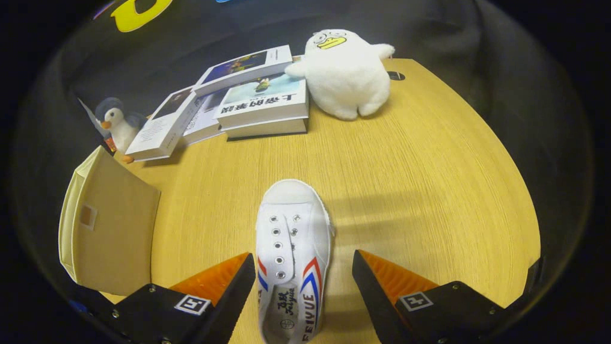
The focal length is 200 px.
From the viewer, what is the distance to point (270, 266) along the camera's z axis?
0.597ft

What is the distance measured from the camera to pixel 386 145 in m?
0.301

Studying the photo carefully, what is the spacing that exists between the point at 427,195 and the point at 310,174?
179 mm

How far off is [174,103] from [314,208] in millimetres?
520

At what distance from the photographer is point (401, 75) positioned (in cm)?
41.8

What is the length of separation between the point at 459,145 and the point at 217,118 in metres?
0.438

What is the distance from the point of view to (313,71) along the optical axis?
30.2 centimetres

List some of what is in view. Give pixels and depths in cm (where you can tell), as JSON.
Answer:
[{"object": "table", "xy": [429, 184], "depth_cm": 25.0}, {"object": "white shoe", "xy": [292, 262], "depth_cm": 18.2}, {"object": "storage box", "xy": [107, 226]}]

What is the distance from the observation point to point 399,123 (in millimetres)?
322

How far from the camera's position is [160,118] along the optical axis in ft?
1.333

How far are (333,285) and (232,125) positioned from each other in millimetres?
338

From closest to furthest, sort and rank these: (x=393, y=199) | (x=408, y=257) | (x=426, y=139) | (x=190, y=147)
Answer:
(x=408, y=257) < (x=393, y=199) < (x=426, y=139) < (x=190, y=147)

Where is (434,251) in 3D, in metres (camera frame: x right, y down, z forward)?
(0.171, 0.118, 0.198)

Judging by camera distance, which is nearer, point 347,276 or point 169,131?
point 347,276

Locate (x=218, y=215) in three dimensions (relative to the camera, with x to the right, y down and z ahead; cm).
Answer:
(-14.0, 8.0, 29.0)

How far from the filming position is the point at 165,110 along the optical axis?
0.425 meters

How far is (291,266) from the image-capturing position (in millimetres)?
179

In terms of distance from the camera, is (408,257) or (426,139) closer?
(408,257)
